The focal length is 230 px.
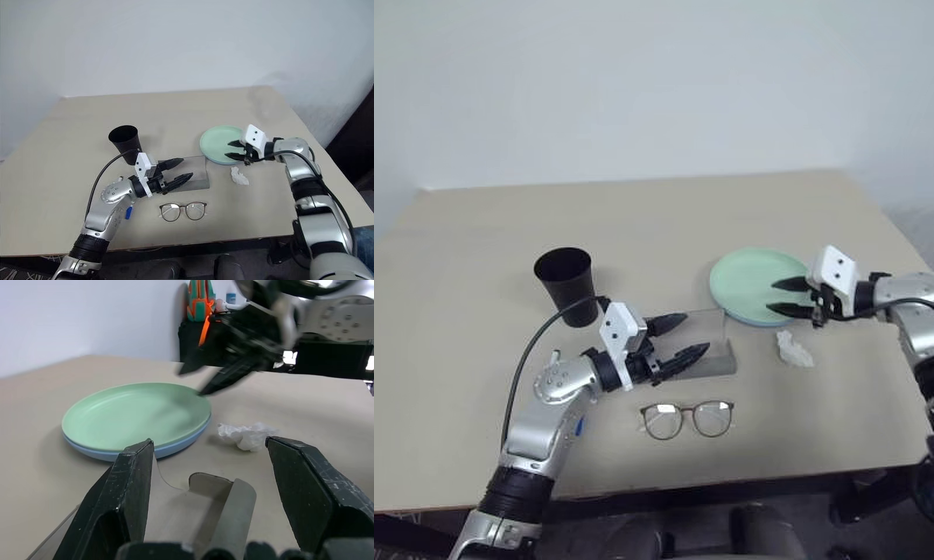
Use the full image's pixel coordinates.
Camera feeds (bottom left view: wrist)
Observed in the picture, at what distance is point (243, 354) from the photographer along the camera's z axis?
0.25 m

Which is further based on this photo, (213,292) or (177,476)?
(213,292)

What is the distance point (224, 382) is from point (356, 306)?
154 millimetres

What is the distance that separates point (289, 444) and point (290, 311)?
18.7 centimetres

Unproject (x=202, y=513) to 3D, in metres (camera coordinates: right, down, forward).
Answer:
(0.012, 0.072, 0.181)

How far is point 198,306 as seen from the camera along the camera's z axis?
1.00m

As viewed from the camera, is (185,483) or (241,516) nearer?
(241,516)

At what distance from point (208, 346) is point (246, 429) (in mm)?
105

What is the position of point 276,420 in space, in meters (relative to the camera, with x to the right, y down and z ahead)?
(0.123, -0.002, 0.319)

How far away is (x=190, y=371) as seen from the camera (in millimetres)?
271

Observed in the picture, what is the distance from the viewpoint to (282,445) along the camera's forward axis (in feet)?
0.30

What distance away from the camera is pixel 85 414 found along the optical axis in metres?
0.33

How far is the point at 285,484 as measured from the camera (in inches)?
3.44

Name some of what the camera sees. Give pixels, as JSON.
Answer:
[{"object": "light blue plate", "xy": [117, 453]}]

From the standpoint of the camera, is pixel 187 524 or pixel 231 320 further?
pixel 231 320

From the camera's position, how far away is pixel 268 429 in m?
0.24

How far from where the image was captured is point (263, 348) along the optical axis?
0.776ft

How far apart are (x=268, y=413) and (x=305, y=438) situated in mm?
70
